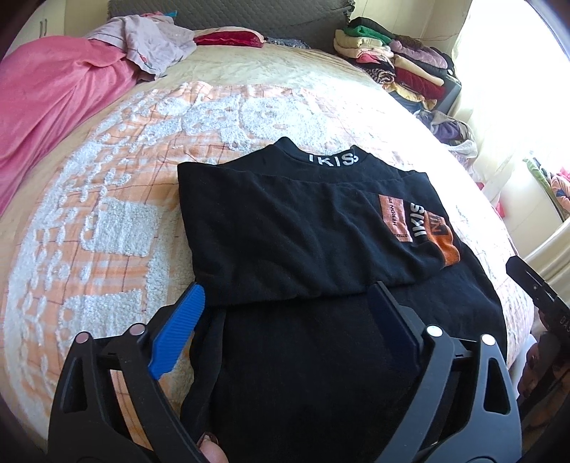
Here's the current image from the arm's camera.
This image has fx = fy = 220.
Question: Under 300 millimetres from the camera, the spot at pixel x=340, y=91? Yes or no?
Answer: no

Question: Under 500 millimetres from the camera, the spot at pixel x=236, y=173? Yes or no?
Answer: yes

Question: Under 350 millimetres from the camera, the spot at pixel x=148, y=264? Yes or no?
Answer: yes

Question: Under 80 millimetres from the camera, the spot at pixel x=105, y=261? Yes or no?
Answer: no

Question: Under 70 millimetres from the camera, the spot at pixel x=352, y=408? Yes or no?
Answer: no

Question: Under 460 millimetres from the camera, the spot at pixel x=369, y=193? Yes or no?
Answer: yes

